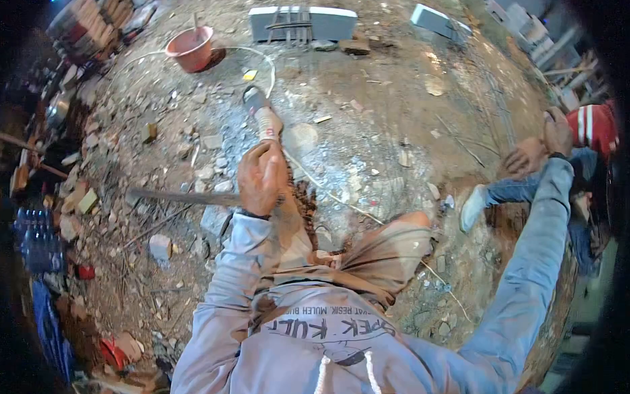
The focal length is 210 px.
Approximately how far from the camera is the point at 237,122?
864mm

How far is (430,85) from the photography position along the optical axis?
101.6 centimetres

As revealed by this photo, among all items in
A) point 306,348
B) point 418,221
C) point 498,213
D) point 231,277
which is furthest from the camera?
point 498,213

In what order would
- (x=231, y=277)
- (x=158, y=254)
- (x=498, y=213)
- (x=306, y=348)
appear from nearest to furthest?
(x=306, y=348), (x=231, y=277), (x=158, y=254), (x=498, y=213)

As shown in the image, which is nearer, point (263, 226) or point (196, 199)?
point (263, 226)

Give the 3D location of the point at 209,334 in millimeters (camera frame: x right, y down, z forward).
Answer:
(-155, 208, 231)

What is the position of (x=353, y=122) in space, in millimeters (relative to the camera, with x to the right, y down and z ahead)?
(183, -349, 924)

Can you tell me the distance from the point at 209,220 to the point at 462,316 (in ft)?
4.41

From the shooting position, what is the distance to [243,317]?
30.1 centimetres

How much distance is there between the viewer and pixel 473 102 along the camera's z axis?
1.03 metres

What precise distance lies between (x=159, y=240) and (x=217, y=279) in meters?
0.67

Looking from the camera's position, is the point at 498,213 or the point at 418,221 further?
the point at 498,213

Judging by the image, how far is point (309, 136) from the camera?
0.87 m

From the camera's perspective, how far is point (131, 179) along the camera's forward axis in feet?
2.49

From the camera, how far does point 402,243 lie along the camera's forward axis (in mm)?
506

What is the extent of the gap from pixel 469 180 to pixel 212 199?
1.28m

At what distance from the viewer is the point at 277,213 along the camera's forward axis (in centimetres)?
54.8

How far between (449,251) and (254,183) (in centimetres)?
96.5

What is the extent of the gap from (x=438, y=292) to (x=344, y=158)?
0.80 meters

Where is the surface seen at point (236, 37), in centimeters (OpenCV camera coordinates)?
(-48.5, -100.0, 94.3)

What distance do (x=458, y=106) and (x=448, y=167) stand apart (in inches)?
18.89

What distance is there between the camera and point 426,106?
0.98 m

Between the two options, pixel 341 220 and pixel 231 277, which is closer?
pixel 231 277
